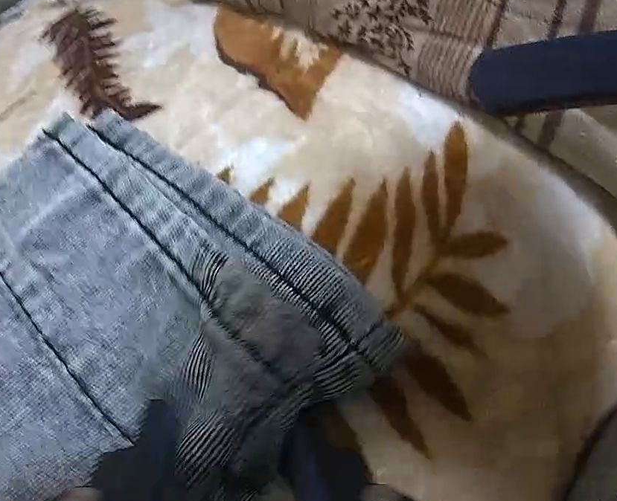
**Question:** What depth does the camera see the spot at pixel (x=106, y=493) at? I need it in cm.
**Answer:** About 7.2 cm.

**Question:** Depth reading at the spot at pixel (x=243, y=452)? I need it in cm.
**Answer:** About 10.6 cm.

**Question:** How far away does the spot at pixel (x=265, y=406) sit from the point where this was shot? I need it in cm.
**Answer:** About 11.0 cm.

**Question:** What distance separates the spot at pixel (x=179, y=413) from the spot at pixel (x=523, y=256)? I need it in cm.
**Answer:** About 13.2 cm.

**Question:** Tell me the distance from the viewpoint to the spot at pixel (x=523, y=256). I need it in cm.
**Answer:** About 16.1 cm.

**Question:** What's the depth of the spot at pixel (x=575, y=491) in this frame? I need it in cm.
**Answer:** About 11.1 cm.

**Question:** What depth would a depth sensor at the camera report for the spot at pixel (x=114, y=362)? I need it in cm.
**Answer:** About 12.3 cm.

